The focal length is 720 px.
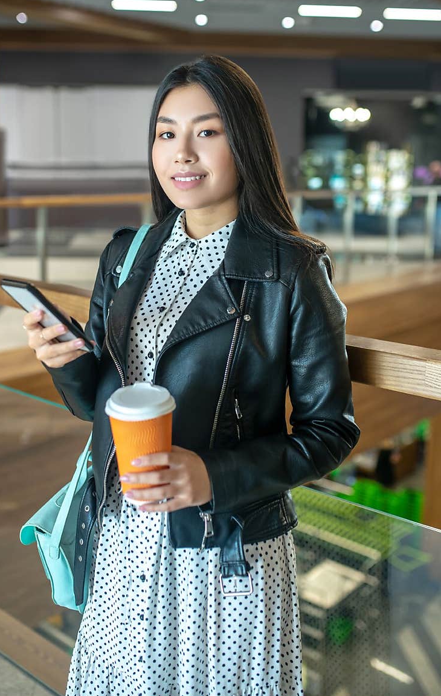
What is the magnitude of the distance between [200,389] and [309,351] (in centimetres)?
17

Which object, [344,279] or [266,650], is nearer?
[266,650]

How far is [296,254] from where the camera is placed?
111 cm

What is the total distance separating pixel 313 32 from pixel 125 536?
12051 millimetres

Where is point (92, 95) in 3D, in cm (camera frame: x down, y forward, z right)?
(-421, 1188, -214)

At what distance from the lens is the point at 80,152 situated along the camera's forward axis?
39.5 feet

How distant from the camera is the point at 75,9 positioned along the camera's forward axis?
9.35 metres

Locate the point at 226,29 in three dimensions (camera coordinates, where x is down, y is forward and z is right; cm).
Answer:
(-509, 1138, 10)

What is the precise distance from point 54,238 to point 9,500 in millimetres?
3296

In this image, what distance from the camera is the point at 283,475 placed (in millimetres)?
1054

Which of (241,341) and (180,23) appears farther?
(180,23)

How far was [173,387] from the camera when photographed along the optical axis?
110 centimetres

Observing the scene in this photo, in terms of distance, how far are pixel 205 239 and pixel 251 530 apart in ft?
1.57

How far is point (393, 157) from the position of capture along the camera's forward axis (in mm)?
10947

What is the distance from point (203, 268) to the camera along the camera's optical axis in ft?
3.94

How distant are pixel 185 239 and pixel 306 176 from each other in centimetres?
975

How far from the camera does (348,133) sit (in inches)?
454

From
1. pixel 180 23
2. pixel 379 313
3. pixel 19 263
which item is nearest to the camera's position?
pixel 19 263

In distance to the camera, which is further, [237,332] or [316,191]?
[316,191]

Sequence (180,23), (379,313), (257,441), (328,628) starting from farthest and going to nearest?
(180,23) > (379,313) > (328,628) > (257,441)

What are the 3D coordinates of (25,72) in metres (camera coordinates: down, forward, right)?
(-4.45, 11.43, -3.15)

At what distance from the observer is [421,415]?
6.84 metres

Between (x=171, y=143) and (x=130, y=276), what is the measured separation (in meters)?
0.23
